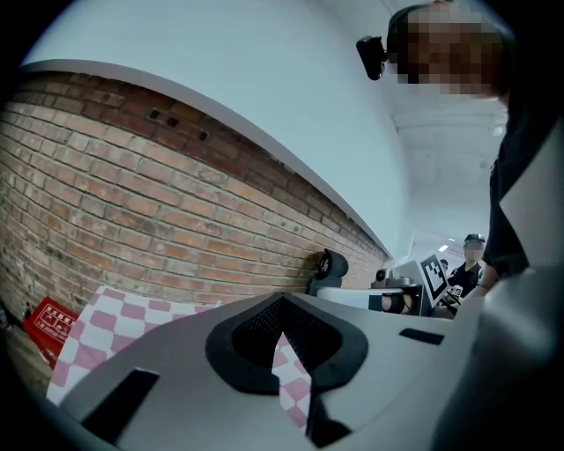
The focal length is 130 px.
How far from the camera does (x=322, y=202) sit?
74.5cm

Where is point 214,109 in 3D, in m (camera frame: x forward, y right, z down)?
(0.285, -0.194, -0.335)

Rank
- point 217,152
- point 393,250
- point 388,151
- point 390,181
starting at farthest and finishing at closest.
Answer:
point 393,250, point 390,181, point 388,151, point 217,152

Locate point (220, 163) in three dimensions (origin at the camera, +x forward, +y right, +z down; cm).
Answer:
(42.1, -21.6, -22.1)

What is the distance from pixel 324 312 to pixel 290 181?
1.916ft

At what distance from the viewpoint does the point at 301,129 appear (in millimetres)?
412

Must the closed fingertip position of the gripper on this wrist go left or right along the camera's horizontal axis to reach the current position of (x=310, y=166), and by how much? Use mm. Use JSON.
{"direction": "right", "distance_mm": 98}

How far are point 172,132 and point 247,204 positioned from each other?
0.373 meters

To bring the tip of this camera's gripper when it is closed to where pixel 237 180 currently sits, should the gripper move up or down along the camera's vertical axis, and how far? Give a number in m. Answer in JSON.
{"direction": "up", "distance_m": 0.224}

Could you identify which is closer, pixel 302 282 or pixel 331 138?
pixel 331 138

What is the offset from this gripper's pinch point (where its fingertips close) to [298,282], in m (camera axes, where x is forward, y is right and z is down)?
(0.657, 0.090, 0.290)

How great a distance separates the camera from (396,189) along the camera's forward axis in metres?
1.243

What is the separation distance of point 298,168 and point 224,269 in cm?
50.4

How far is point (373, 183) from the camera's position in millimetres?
812

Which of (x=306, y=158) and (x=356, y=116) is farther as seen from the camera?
(x=356, y=116)

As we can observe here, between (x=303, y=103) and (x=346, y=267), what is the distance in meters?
0.939

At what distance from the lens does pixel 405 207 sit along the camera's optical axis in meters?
1.843

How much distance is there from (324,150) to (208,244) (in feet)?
1.929

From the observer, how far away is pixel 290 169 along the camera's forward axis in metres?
0.581

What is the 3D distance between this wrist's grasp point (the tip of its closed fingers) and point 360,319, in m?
0.063

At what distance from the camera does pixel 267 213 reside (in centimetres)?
56.4

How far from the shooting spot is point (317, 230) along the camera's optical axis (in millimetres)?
770

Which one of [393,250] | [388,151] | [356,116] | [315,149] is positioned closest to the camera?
[315,149]

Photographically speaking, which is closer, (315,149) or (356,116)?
(315,149)

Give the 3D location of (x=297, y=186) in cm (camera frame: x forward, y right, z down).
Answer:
(62.1, 7.4, -19.1)

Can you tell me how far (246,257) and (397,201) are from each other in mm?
1867

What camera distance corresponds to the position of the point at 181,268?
0.403 metres
